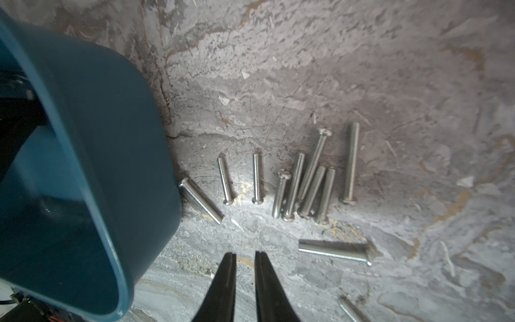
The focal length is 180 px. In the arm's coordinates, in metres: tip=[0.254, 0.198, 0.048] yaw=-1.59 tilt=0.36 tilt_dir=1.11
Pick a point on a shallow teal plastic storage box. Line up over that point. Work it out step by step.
Shallow teal plastic storage box: pixel (90, 200)
Spot straight below the gripper: (266, 217)
Gap right in the image: about -0.067 m
Gap up in the image: about 0.036 m
Image right, in the arm's axes = (cos(yaw), sin(yaw)) = (cos(-1.59), sin(-1.59)) = (-0.019, -1.000)
Image up, in the arm's axes = (-sin(yaw), cos(yaw)) = (1.000, -0.019)
Move = gap right * image right + gap up * image up = -0.067 * (-0.019, -1.000) + 0.036 * (1.000, -0.019) = (0.037, 0.066) m
New position = tip + move = (0.254, 0.198) + (0.037, 0.066) = (0.291, 0.264) m
Distance to move = sqrt(0.037^2 + 0.066^2) = 0.076 m
Lined up to begin with (within 0.02 m)? 0.076 >= 0.02, so no
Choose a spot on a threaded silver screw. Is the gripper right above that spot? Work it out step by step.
Threaded silver screw: pixel (288, 217)
Spot straight below the gripper: (266, 217)
Gap right in the image: about 0.016 m
Gap up in the image: about 0.008 m
Image right, in the arm's axes = (cos(yaw), sin(yaw)) = (cos(-1.59), sin(-1.59)) = (-0.019, -1.000)
Image up, in the arm's axes = (-sin(yaw), cos(yaw)) = (1.000, -0.019)
Move = gap right * image right + gap up * image up = 0.016 * (-0.019, -1.000) + 0.008 * (1.000, -0.019) = (0.008, -0.016) m
New position = tip + move = (0.254, 0.198) + (0.008, -0.016) = (0.262, 0.182) m
Distance to move = sqrt(0.008^2 + (-0.016)^2) = 0.018 m
Lined up (within 0.02 m)? 0.018 < 0.02, so yes
